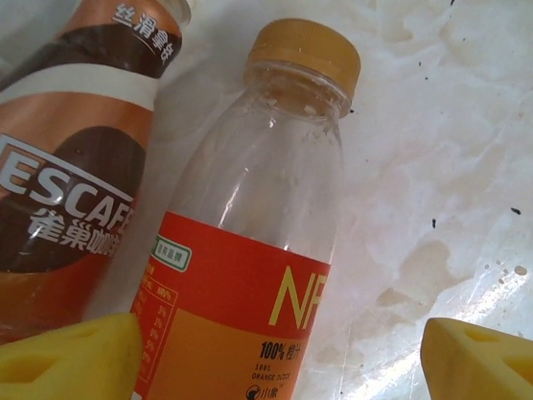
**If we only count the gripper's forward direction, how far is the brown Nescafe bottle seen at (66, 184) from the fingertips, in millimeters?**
23

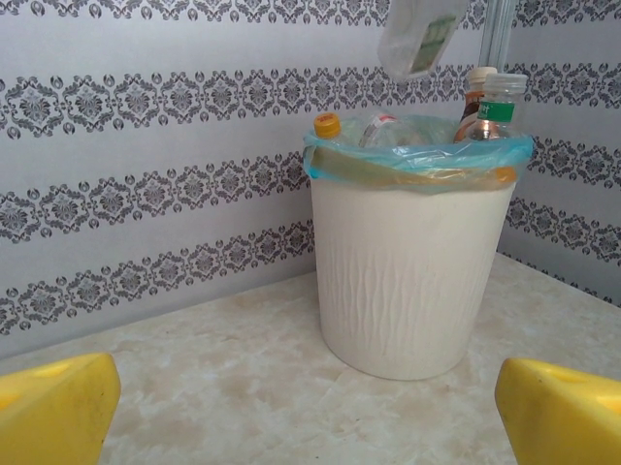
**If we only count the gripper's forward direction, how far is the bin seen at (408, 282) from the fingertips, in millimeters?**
290

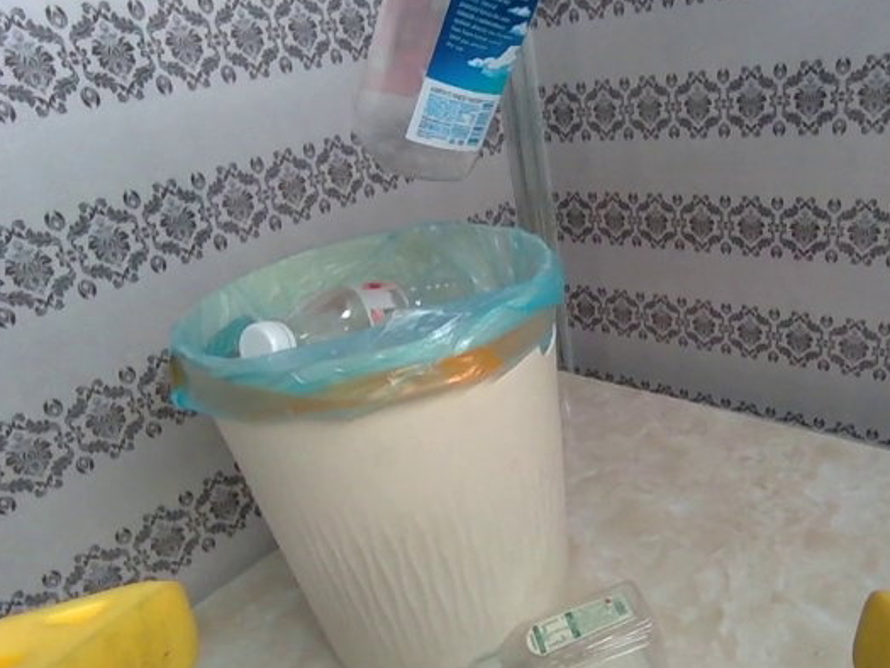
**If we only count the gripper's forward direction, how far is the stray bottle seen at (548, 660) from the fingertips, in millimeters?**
261

